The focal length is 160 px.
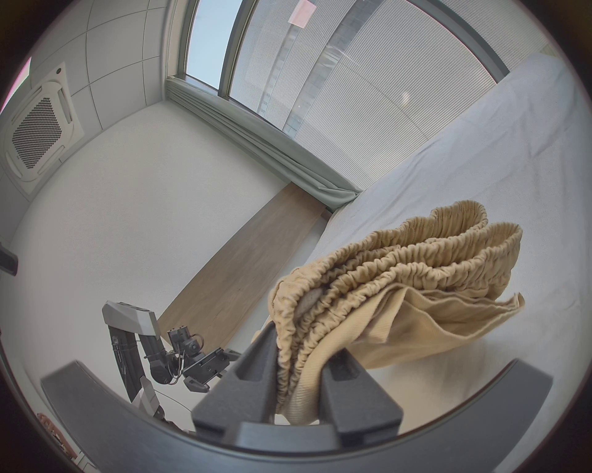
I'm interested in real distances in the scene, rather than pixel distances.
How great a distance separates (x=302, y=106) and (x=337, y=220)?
3.049 feet

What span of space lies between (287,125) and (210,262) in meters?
1.226

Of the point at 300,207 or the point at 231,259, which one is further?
the point at 300,207

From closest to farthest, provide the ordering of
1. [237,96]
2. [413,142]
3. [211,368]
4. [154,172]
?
1. [211,368]
2. [413,142]
3. [154,172]
4. [237,96]

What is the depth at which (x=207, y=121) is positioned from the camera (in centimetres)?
128.2

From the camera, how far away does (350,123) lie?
0.956m

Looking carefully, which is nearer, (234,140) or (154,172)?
(154,172)

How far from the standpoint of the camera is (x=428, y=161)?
1.737 feet

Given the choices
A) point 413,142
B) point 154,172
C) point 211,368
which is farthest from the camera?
point 154,172

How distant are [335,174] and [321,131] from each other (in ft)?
1.208

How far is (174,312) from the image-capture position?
70.7 centimetres

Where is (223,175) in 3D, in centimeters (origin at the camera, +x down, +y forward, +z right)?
(-51.0, 119.9, -59.4)

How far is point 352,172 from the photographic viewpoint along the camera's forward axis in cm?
120.7

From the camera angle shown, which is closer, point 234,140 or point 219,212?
point 219,212

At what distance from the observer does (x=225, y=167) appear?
4.057ft

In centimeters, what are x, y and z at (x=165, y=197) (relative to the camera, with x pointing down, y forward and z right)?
(-28.4, 94.7, -94.1)

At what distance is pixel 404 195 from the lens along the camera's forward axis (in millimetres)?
546

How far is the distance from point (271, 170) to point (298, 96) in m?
0.665

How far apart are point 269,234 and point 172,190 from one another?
81.7 centimetres

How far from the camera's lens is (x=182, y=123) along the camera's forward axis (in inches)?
48.57

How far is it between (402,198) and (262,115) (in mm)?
1362

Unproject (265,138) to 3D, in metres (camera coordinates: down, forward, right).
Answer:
(-0.791, 1.149, -0.236)

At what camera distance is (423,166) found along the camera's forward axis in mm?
539
